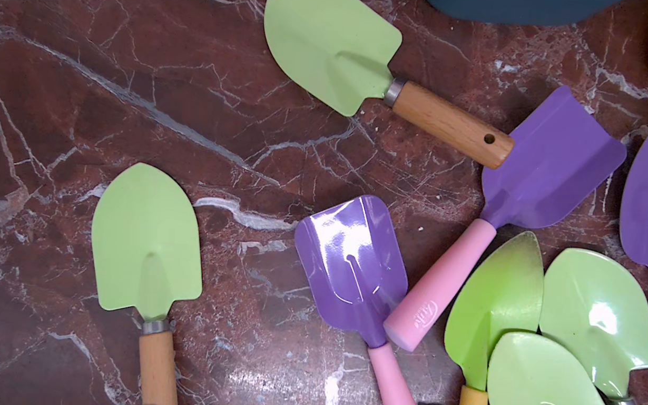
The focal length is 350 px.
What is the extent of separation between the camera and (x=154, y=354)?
0.226 meters

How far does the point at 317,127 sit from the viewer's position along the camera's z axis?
0.873ft

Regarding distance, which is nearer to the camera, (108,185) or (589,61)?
(108,185)

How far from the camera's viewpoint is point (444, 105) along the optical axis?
249 mm

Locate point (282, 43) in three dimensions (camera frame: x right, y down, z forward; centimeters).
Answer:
(-3.1, -10.6, 25.9)

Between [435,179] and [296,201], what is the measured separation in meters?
0.105

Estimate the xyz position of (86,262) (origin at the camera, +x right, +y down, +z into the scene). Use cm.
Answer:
(-17.6, 4.1, 24.3)

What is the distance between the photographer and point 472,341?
270mm

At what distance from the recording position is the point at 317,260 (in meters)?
0.244

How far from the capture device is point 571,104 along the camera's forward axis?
0.271 meters

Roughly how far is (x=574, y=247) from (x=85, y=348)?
373mm

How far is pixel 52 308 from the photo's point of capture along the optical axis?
0.239 metres

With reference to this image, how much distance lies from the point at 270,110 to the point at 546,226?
0.214m

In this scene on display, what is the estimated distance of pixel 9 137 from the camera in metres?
0.240

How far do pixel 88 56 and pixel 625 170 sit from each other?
1.337 feet

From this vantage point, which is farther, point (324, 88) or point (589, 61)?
point (589, 61)

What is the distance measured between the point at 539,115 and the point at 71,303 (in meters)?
0.358

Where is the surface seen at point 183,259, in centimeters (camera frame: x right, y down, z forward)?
(-10.3, 3.9, 24.7)

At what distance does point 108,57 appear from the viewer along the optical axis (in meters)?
0.250

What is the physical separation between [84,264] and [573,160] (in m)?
0.362
